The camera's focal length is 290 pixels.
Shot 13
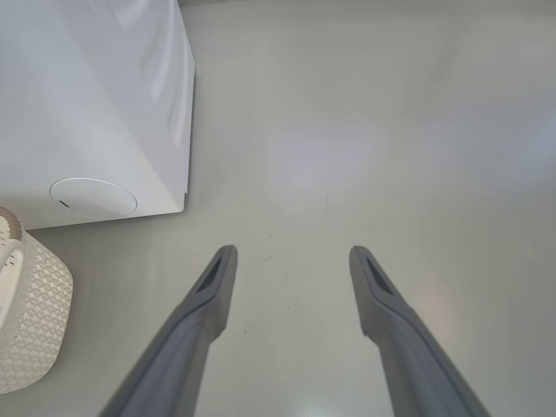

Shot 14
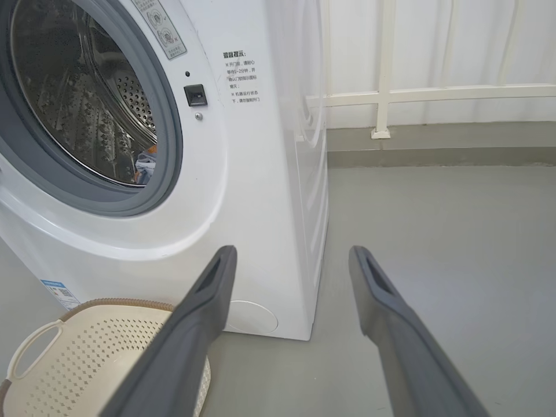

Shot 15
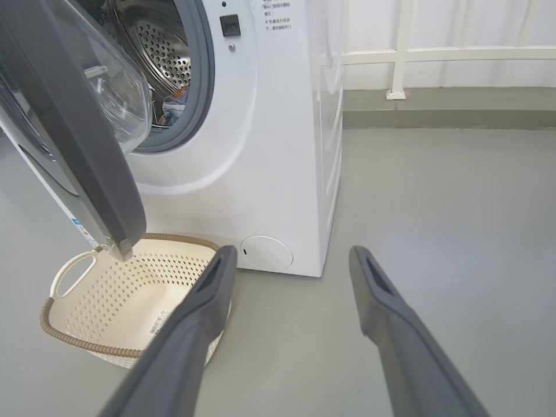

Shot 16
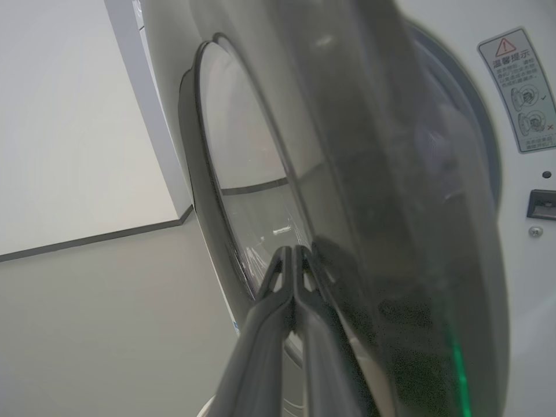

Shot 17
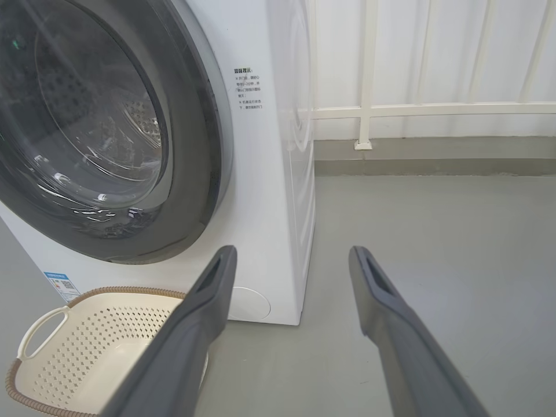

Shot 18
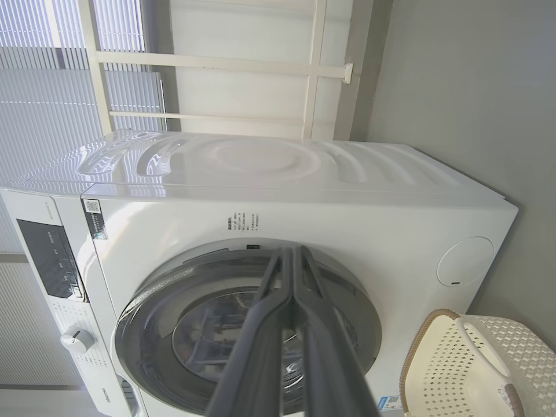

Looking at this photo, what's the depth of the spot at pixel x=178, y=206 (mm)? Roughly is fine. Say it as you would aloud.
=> Three hundred sixty-nine millimetres.
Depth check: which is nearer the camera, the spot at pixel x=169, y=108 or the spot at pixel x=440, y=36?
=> The spot at pixel x=440, y=36.
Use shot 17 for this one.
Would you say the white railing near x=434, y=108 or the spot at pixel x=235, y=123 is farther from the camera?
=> The white railing near x=434, y=108.
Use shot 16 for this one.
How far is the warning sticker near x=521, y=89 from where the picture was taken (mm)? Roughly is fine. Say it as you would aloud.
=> One hundred seventy-one millimetres.
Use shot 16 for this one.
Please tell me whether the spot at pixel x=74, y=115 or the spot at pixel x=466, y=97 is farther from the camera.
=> The spot at pixel x=74, y=115.
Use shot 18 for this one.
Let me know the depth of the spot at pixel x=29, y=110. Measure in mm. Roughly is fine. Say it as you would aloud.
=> One thousand one hundred twenty-one millimetres.
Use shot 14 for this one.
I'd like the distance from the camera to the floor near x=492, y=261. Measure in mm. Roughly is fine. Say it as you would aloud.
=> Six hundred twenty-seven millimetres.
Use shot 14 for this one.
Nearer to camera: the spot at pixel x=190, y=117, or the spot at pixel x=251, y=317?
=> The spot at pixel x=190, y=117.
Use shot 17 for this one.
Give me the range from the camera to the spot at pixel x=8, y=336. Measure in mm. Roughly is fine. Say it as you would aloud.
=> Six hundred forty-one millimetres.
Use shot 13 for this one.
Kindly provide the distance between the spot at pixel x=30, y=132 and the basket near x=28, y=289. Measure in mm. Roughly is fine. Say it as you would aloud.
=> One hundred seventy-five millimetres.
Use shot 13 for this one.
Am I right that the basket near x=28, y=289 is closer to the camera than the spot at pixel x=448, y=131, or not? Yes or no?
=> Yes.
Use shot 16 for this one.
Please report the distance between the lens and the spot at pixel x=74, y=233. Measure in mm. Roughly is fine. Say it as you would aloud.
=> One thousand five hundred twenty-two millimetres.
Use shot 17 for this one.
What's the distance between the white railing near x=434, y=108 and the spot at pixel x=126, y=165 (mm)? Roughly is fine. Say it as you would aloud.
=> One thousand ten millimetres.
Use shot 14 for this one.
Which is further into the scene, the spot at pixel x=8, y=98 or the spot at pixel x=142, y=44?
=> The spot at pixel x=8, y=98.
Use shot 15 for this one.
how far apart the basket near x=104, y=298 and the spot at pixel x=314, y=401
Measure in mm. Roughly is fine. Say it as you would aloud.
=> Four hundred twenty-seven millimetres.
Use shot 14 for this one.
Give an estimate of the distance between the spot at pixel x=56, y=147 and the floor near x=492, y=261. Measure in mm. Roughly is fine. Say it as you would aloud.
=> Eight hundred ninety-eight millimetres.
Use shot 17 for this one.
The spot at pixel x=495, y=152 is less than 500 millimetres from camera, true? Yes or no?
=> No.
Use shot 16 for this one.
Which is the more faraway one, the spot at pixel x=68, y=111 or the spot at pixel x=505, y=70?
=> The spot at pixel x=68, y=111.
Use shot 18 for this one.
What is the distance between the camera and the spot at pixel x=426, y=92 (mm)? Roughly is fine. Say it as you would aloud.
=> Seven hundred twenty-four millimetres.
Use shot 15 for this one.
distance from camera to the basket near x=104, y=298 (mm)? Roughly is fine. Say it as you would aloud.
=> Five hundred fifty millimetres.
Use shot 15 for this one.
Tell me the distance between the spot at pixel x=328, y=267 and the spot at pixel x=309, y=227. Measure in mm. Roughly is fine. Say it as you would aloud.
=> One hundred sixty-seven millimetres.
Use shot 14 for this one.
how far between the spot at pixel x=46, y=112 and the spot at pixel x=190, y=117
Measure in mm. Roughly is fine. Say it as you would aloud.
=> Three hundred sixty-three millimetres.
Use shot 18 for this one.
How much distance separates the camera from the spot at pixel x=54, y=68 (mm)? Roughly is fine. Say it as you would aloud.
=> One thousand sixty-five millimetres.
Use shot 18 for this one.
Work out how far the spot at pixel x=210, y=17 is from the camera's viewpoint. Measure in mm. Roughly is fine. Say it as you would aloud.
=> Nine hundred fifty-eight millimetres.
